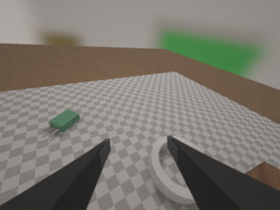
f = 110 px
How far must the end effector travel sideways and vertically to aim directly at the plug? 149 millimetres to the left, 8 millimetres up
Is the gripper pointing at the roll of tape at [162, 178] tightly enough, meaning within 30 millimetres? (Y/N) N
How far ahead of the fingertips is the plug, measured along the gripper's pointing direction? approx. 87 millimetres
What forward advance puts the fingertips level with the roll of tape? approx. 13 millimetres
